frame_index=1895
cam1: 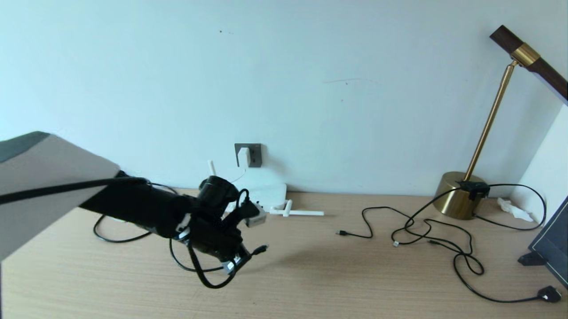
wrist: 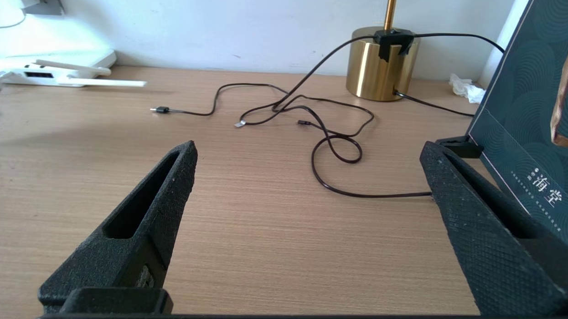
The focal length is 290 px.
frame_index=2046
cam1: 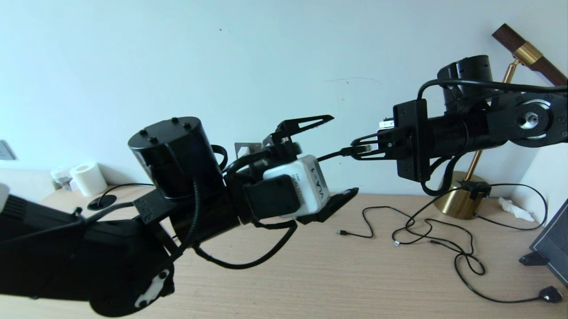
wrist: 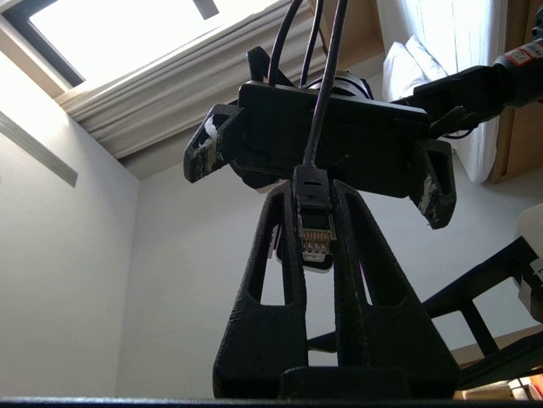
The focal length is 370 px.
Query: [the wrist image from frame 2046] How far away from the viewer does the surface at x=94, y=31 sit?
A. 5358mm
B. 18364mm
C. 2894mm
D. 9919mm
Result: C
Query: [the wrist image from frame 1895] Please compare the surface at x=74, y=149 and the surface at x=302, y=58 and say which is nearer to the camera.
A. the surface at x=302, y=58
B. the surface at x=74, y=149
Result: B
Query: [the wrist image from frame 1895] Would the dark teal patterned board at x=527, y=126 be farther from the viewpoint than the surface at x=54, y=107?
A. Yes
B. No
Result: B
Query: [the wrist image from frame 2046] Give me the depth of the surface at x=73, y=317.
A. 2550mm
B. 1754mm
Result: A
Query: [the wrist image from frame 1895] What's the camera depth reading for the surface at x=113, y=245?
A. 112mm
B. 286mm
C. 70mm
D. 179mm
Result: C
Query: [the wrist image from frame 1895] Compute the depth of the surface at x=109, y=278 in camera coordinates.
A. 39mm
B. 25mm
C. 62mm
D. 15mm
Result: C
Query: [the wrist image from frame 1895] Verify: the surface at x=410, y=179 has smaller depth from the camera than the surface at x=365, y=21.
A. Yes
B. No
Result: A
